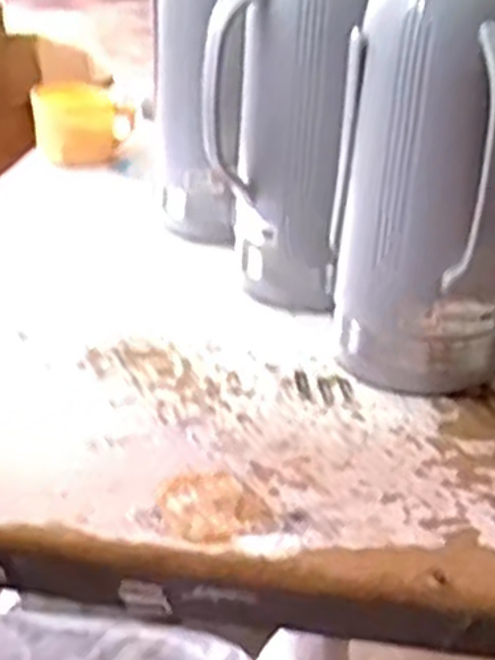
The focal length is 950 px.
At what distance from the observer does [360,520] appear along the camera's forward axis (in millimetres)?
663

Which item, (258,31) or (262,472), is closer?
(262,472)

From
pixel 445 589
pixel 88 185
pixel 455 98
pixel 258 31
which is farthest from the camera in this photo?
pixel 88 185

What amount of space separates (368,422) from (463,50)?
296mm

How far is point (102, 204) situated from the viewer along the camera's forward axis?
1207 mm

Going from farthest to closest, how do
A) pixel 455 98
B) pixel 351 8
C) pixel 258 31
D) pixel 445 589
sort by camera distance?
pixel 258 31 → pixel 351 8 → pixel 455 98 → pixel 445 589

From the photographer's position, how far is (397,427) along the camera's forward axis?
2.560 ft

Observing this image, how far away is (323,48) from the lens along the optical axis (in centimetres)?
82.4

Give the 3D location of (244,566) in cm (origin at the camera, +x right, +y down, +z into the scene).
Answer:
(-0.2, 15.6, 61.4)

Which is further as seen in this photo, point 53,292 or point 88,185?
point 88,185

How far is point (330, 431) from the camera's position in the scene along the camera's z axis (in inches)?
30.22

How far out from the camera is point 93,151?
4.264 feet

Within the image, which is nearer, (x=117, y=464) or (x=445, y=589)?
(x=445, y=589)

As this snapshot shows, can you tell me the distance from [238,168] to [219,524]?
0.43 metres

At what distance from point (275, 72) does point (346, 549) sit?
1.503ft

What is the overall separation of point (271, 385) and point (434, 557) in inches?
10.25

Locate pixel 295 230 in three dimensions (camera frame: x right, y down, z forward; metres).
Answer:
(0.047, -0.096, 0.940)

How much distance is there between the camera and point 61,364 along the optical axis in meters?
0.83

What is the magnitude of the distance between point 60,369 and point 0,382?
0.172ft

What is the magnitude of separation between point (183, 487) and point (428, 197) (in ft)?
0.94

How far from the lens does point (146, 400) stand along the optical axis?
79.6cm

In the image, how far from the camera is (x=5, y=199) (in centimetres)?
119.6

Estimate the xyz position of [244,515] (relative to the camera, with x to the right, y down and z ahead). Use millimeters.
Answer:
(-3, 130, 657)
